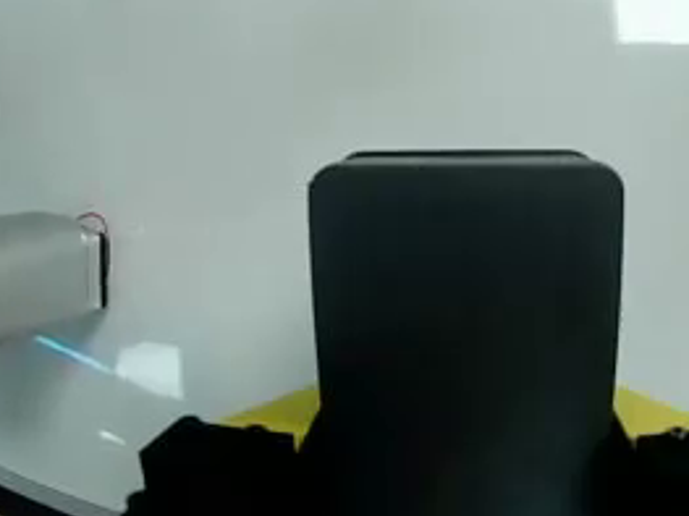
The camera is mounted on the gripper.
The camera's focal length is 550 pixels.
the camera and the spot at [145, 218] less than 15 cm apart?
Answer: No
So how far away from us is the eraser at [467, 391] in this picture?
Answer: 8.3 cm
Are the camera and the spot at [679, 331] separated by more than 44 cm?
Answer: No
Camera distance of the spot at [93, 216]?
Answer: 25.8 cm
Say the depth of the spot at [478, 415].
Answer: 8.4 cm
